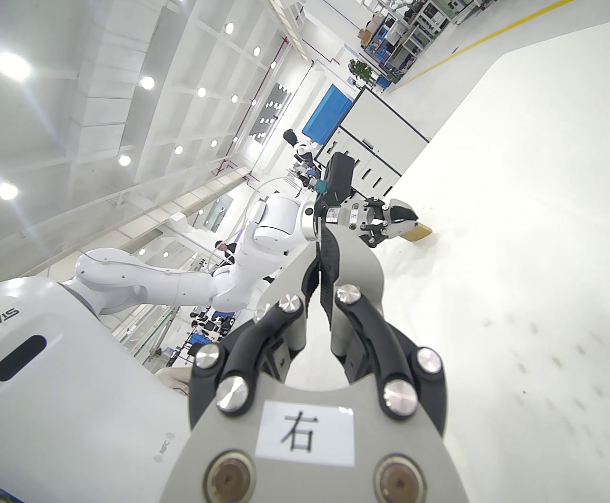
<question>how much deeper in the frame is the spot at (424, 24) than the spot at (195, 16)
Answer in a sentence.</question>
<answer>The distance from the camera to the spot at (424, 24) exceeds that to the spot at (195, 16) by 126 centimetres.</answer>
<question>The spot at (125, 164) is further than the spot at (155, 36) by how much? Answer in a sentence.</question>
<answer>Measured from the camera, the spot at (125, 164) sits behind the spot at (155, 36) by 83 centimetres.</answer>
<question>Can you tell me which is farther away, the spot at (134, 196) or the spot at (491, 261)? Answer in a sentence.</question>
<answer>Comparing the spot at (491, 261) and the spot at (134, 196), the more distant object is the spot at (134, 196).</answer>
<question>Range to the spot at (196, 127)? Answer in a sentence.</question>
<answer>From the lens, the spot at (196, 127) is about 434 centimetres away.</answer>
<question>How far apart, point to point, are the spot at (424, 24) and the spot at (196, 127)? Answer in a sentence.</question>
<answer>Taking depth into account, the spot at (424, 24) and the spot at (196, 127) are 486 centimetres apart.</answer>
